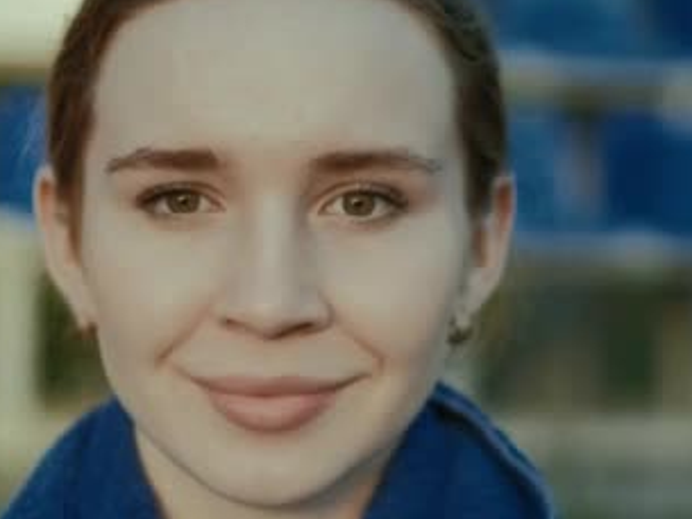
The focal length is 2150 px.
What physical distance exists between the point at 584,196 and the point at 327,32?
4069 mm

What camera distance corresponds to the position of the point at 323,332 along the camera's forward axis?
1.47 m

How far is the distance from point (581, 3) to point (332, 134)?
3959 millimetres

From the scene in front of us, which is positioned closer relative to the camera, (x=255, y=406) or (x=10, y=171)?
(x=255, y=406)

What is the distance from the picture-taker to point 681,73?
5.54 m

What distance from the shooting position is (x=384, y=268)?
150 centimetres

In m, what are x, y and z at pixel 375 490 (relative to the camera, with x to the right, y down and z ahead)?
(0.02, 0.17, 1.60)

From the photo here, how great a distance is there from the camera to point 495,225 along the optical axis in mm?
1713

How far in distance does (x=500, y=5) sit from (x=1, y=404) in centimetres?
174

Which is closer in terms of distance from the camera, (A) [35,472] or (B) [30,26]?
(A) [35,472]

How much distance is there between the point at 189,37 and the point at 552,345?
4.68 meters

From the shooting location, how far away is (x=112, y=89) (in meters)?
1.56

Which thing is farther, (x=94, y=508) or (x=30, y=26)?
(x=30, y=26)

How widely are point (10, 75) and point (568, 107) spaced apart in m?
1.49

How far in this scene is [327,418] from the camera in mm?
1489

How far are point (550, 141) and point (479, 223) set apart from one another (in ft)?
11.8

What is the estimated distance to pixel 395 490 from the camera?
5.21 ft

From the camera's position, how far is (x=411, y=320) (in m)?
1.49

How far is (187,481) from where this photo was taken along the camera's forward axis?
1.59 meters

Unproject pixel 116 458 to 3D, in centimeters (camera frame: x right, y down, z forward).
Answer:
(-17, 15, 162)

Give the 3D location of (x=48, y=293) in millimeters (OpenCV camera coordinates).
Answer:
(-682, 78, 4922)
